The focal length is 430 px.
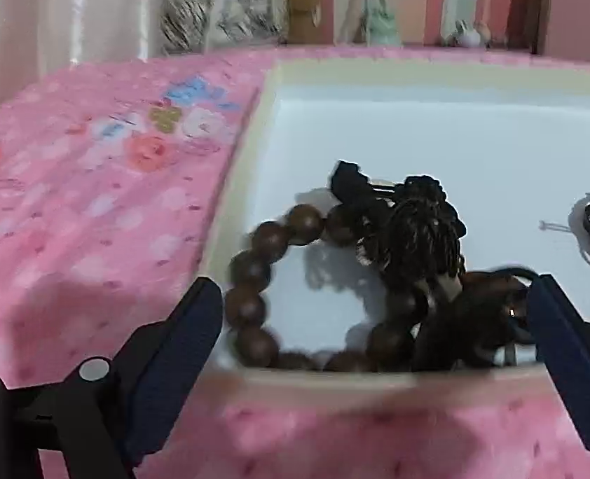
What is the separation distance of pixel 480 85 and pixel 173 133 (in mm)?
224

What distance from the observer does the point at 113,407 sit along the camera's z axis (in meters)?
0.075

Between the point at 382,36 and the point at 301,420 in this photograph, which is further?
the point at 382,36

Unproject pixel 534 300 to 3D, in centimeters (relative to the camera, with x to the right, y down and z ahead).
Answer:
(6.2, 1.8, 10.0)

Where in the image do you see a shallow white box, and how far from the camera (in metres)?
(443,114), 0.284 metres

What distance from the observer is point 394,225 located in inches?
6.07

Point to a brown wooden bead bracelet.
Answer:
[260,283]

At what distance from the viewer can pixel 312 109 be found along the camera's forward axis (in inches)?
11.93

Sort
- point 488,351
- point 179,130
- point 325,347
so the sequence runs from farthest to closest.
point 179,130 > point 325,347 > point 488,351

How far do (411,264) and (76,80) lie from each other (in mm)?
396

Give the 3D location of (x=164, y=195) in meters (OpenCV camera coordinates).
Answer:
(-0.076, -0.023, 0.242)

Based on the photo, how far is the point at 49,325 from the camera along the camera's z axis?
179mm

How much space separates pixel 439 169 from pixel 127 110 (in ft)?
0.754

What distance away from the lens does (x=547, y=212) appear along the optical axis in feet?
0.691

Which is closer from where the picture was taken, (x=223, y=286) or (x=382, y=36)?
(x=223, y=286)

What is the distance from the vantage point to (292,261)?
0.205 m

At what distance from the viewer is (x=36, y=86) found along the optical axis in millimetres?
384

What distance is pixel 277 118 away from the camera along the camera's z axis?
29.4 centimetres

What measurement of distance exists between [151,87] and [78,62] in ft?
0.796
